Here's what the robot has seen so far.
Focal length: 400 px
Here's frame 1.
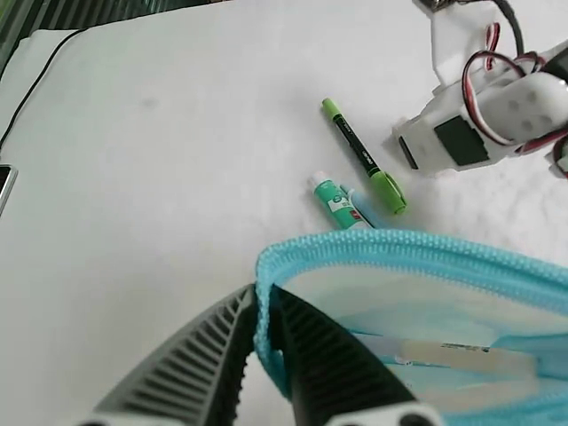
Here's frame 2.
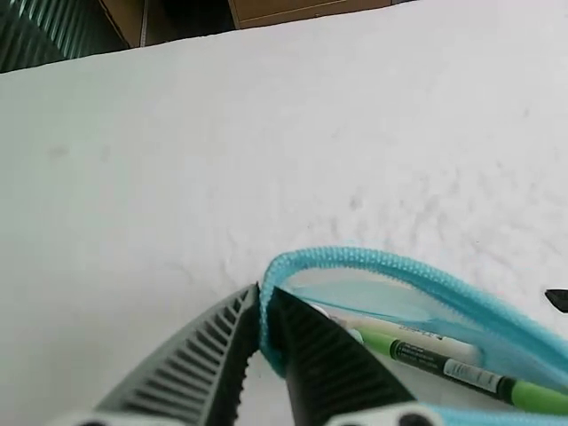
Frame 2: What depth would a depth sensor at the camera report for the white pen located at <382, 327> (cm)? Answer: Around 22.6 centimetres
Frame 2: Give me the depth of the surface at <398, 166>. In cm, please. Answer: Around 33.8 centimetres
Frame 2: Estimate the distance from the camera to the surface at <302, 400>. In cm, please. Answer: Around 9.0 centimetres
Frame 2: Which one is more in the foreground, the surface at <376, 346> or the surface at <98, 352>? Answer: The surface at <376, 346>
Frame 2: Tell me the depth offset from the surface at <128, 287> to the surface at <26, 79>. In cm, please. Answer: Around 8.3 centimetres
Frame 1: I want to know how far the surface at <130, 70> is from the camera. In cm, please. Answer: Around 35.3 centimetres
